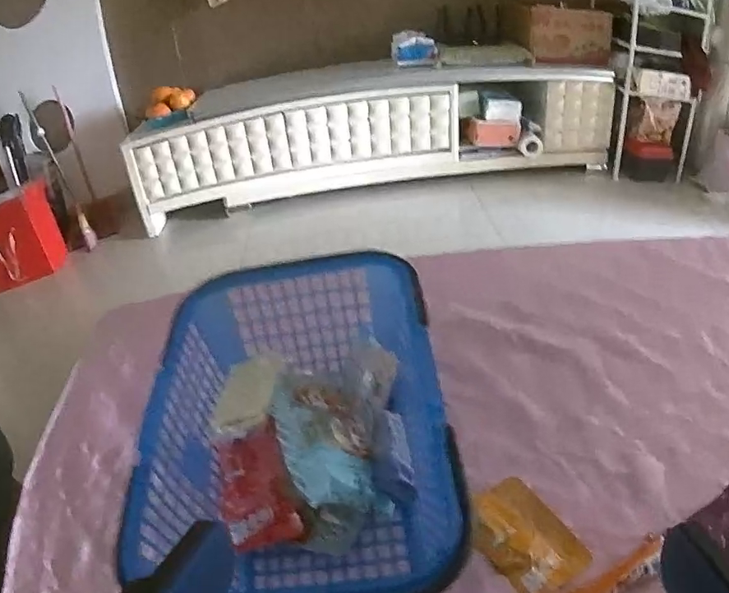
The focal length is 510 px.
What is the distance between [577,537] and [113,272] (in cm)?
167.0

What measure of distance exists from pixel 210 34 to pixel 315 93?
0.56 metres

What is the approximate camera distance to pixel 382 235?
151.0 cm

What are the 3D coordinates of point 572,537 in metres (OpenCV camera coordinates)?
(0.143, 0.166, 0.300)

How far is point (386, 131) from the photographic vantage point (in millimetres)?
1606

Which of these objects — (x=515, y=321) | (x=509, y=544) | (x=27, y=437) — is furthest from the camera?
(x=27, y=437)

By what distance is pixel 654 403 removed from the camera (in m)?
0.38

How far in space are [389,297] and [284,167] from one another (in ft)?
4.51

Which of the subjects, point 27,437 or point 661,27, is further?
point 661,27

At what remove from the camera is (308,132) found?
5.193 feet

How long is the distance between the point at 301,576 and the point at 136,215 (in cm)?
186.6

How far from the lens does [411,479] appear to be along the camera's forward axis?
1.051ft

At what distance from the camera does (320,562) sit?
31.3 centimetres

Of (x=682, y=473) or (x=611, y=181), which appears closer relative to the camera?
(x=682, y=473)

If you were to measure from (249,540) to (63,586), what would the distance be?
0.19 meters

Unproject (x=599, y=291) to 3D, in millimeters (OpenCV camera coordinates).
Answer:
(255, -11, 510)

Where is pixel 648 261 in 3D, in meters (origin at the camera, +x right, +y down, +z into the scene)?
(0.342, -0.052, 0.548)

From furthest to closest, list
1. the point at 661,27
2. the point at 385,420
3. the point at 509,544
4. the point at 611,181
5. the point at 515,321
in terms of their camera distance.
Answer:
the point at 611,181 > the point at 661,27 > the point at 515,321 > the point at 385,420 > the point at 509,544

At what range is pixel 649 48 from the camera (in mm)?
1374

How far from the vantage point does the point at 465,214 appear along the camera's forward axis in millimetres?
1553

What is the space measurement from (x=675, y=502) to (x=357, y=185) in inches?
62.58

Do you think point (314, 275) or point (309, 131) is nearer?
point (314, 275)

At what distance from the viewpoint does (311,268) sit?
38.2 centimetres
